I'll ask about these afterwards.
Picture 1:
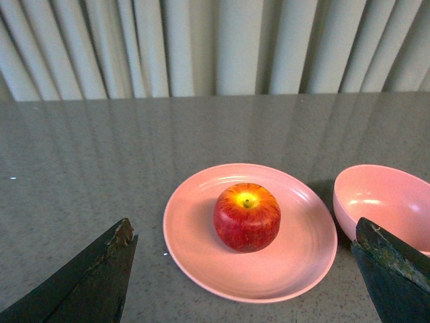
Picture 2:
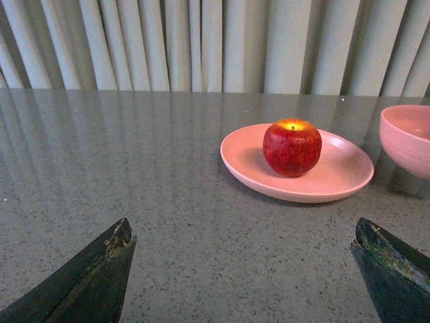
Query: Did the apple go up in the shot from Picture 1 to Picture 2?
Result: Yes.
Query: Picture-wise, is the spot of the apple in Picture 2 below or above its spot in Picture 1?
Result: Above.
